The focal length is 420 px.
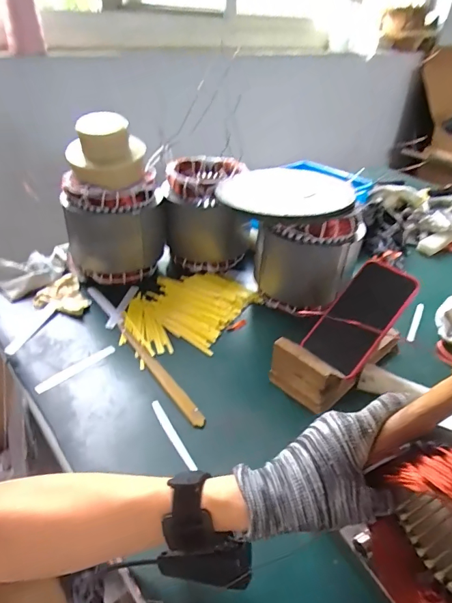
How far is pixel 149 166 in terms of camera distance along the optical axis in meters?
0.690

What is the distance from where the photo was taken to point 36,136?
122.2 centimetres

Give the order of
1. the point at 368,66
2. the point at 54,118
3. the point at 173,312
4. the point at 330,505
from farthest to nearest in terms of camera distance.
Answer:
the point at 368,66
the point at 54,118
the point at 173,312
the point at 330,505

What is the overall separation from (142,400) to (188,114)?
1.267 metres

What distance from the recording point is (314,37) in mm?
1495

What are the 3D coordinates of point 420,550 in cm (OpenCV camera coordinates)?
(15.0, 19.3, 31.9)

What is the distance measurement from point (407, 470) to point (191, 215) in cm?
51.4

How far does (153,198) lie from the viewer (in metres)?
0.686

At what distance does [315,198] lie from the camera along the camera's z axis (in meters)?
0.690

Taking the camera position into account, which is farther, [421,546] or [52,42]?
[52,42]

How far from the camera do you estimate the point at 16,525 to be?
28.9 centimetres

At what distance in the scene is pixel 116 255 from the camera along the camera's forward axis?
0.724 meters

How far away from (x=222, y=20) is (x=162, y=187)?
79.9cm

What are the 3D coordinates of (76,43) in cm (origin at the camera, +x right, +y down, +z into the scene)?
(-33.7, -58.2, 97.5)

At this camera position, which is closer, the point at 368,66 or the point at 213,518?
the point at 213,518

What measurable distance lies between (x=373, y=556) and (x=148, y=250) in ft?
1.832

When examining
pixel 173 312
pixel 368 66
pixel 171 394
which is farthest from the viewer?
pixel 368 66

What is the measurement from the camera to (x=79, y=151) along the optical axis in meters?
0.604

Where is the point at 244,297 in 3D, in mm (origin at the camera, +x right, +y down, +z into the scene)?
(29, -6, 687)

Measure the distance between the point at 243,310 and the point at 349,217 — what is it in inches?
8.23

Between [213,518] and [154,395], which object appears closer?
[213,518]

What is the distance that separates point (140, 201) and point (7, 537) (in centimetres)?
47.0

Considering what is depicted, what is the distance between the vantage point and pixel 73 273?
0.699 metres
